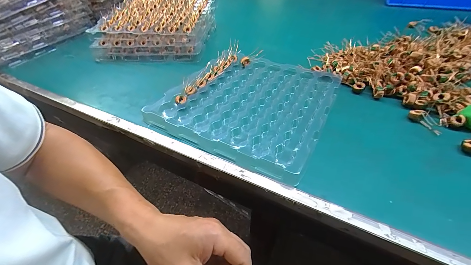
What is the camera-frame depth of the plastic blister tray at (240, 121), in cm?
40.3
